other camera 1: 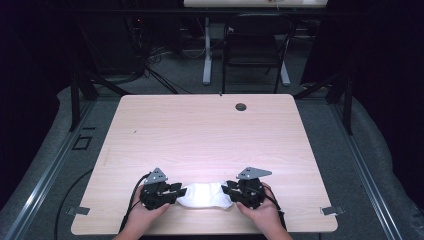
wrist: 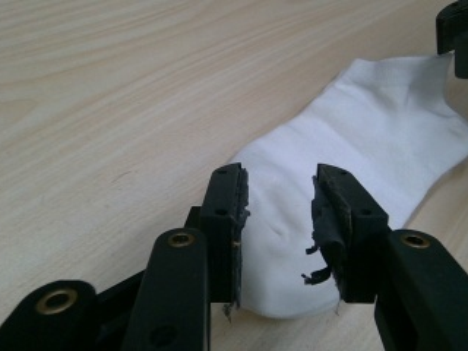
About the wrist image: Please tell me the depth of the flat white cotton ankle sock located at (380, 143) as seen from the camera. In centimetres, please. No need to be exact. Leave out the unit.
18
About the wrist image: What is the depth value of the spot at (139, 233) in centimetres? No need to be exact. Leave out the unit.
14
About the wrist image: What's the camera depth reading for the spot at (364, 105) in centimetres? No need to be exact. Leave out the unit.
19
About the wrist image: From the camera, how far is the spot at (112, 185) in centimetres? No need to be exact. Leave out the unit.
14
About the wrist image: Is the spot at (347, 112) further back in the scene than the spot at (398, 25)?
No
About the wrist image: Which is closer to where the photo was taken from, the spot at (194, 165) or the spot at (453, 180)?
spot at (194, 165)
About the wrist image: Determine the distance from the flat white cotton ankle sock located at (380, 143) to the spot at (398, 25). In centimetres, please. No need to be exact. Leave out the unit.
16
